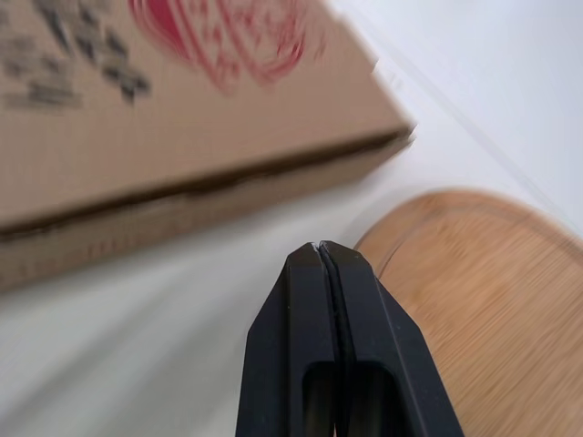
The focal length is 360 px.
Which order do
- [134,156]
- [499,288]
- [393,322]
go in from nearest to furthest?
[393,322] < [134,156] < [499,288]

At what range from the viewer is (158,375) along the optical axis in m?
0.124

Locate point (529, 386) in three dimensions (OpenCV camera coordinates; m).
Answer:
(0.100, 0.070, 0.149)

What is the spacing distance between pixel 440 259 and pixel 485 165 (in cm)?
11.2

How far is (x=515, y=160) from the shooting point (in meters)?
0.252

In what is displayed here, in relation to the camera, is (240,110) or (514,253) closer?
(240,110)

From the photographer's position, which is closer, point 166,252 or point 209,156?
point 209,156

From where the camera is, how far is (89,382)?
117 mm

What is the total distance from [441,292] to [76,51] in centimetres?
16.1

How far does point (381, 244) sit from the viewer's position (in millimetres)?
156

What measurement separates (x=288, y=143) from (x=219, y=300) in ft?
0.221

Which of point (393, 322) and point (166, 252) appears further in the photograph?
point (166, 252)

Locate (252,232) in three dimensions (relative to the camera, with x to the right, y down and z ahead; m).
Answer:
(-0.018, 0.005, 0.159)

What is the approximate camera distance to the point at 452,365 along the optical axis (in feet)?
0.463

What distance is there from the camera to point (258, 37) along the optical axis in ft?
0.452

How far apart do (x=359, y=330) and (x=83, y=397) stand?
0.103 metres

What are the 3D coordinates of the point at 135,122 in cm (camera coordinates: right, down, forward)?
(-4.6, -2.9, 10.4)

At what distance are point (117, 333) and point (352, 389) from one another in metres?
0.098

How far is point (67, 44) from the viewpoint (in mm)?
105

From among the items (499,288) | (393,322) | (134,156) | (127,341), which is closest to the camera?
(393,322)

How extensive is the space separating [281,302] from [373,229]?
0.098 m

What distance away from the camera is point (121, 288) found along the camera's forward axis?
0.132 metres

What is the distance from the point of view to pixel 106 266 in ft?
0.434
